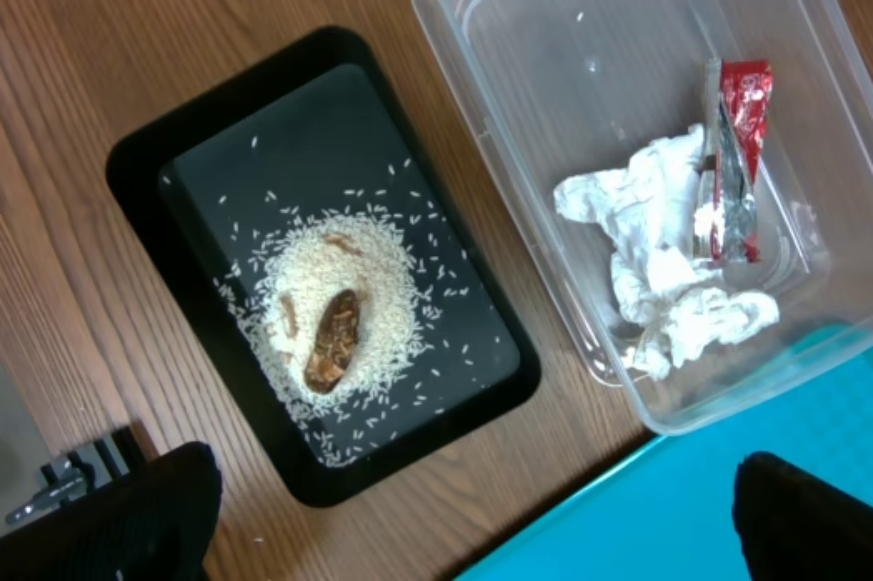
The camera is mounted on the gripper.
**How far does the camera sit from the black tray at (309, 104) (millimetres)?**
368 mm.

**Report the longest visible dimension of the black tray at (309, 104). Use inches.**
11.1 in.

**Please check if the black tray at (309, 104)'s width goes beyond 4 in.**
Yes.

